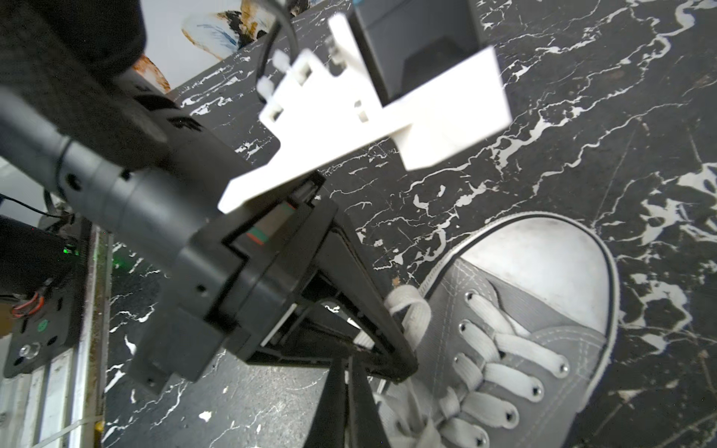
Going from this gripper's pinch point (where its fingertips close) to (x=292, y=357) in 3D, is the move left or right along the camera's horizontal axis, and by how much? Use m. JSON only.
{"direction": "left", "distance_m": 0.030}

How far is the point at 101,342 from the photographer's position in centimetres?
23.1

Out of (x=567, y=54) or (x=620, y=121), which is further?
(x=567, y=54)

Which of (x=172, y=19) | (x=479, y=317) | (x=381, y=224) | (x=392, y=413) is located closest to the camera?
(x=392, y=413)

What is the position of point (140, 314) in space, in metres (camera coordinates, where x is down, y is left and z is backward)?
(0.076, 0.192, -0.233)

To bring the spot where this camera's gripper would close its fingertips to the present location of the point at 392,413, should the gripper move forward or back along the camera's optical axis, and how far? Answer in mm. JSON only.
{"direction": "back", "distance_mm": 26}

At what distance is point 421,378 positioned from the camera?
13.1cm

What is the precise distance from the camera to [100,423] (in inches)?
7.83

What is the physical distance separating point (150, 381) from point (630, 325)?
237 millimetres

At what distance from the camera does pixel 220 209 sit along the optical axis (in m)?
0.080

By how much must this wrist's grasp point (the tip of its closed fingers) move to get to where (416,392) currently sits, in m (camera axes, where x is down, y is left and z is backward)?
(0.027, -0.030, -0.033)

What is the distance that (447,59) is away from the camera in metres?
0.067

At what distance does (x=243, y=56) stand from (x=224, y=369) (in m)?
0.420

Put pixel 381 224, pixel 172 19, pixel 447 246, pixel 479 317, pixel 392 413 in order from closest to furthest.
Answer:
pixel 392 413
pixel 479 317
pixel 447 246
pixel 381 224
pixel 172 19

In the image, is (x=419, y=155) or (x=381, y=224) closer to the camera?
(x=419, y=155)

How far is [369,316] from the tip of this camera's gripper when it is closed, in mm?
19

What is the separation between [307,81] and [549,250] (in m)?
0.145

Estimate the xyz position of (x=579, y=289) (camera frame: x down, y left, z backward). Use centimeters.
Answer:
(2.9, -11.4, -12.3)

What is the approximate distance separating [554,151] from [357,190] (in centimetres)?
16.4

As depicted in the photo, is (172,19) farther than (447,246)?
Yes

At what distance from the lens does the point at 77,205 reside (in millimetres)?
90

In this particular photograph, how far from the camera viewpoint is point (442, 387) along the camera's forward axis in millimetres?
122

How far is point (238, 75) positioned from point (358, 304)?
405mm

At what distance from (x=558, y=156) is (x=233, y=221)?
0.244 meters

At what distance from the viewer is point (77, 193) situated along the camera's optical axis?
87mm

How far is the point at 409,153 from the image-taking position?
0.076 meters

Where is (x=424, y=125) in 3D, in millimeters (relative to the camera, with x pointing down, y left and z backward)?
(-27, -22, -71)
